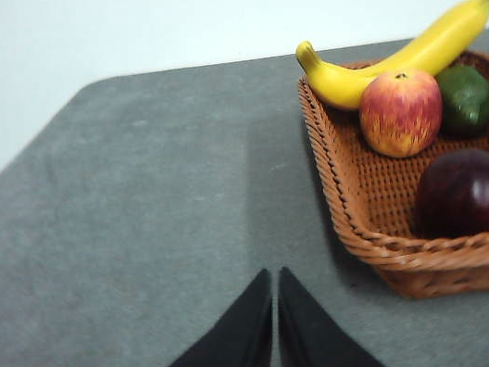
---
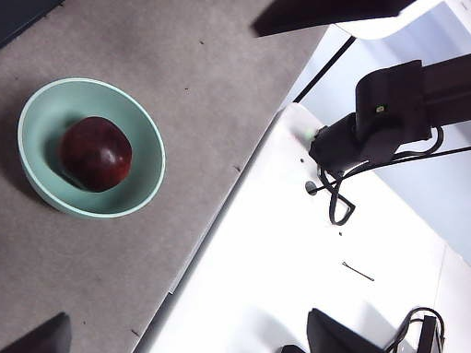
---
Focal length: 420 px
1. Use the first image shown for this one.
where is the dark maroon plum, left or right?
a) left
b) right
b)
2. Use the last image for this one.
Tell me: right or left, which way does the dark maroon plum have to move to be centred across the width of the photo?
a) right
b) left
a)
